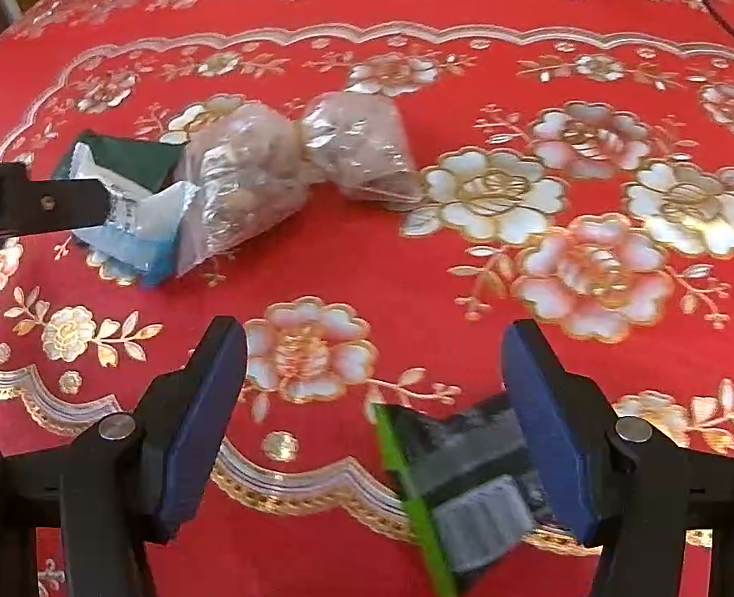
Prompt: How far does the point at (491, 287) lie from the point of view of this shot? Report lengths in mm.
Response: Around 190 mm.

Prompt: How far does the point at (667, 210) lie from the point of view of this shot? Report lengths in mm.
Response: Around 191 mm.

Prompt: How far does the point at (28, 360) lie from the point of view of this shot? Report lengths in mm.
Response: Around 201 mm.

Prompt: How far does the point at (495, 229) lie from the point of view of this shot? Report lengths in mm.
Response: Around 203 mm.

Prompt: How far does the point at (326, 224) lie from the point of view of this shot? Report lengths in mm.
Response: Around 217 mm.

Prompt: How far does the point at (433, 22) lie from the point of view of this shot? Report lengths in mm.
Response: Around 290 mm.

